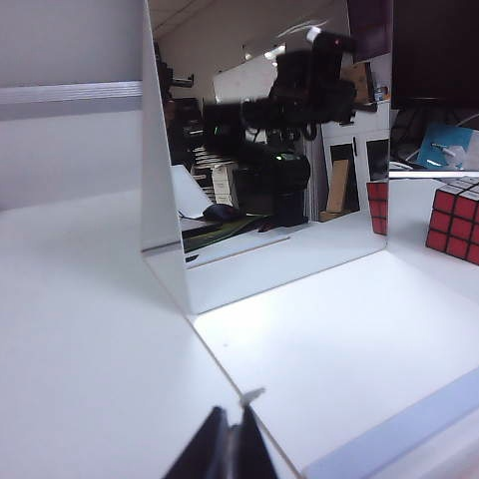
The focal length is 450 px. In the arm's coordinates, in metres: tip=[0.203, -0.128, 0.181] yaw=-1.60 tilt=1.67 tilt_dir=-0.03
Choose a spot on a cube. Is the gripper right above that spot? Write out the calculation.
Cube: at (475, 222)
Going straight down, the gripper lands: below the image
Offset right in the image ~ 0.175 m
Offset up in the image ~ 0.286 m
Image right, in the arm's axes = (cos(yaw), sin(yaw)) = (cos(-1.60), sin(-1.60)) = (-0.029, -1.000)
Image up, in the arm's axes = (-sin(yaw), cos(yaw)) = (1.000, -0.029)
Move = offset right * image right + offset up * image up = 0.175 * (-0.029, -1.000) + 0.286 * (1.000, -0.029) = (0.281, -0.183) m
Goal = tip + move = (0.203, -0.128) + (0.281, -0.183) = (0.484, -0.311) m
Distance to move = sqrt(0.281**2 + (-0.183)**2) = 0.335 m
Lined up (within 0.02 m)? 0.335 >= 0.02, so no
